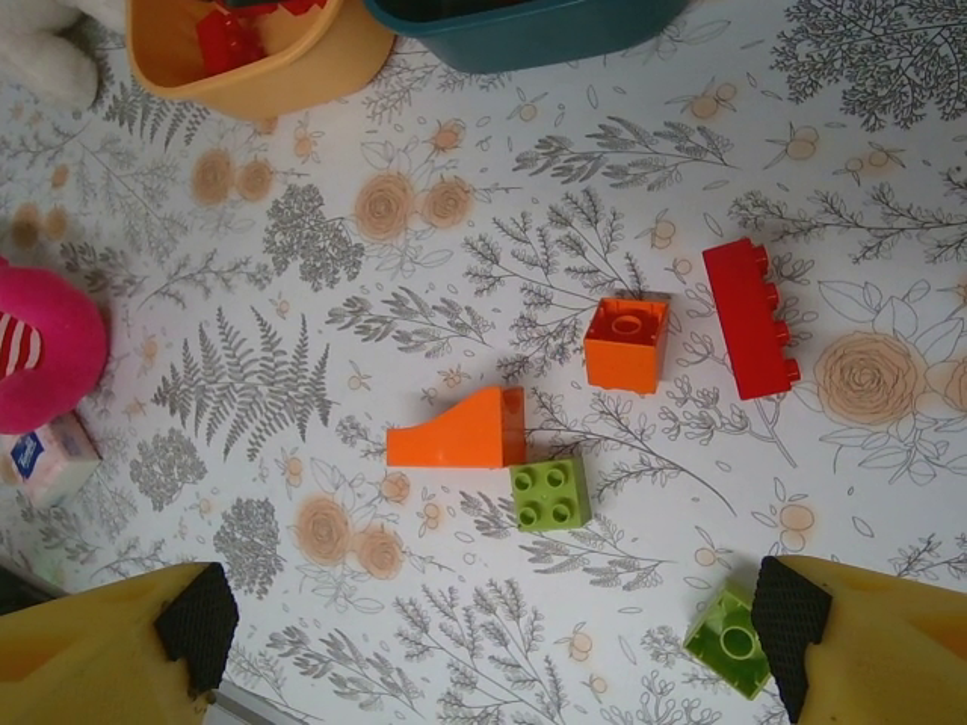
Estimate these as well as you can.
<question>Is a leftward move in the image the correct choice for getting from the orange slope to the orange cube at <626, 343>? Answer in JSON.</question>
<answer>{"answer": "no"}</answer>
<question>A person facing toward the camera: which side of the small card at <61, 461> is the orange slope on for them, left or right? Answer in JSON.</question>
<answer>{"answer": "left"}</answer>
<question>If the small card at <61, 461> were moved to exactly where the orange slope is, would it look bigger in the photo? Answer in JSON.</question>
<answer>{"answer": "yes"}</answer>
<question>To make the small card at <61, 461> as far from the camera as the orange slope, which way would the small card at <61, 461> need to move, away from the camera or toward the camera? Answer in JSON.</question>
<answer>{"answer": "toward the camera"}</answer>
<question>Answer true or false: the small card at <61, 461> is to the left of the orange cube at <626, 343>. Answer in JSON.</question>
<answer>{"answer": "true"}</answer>
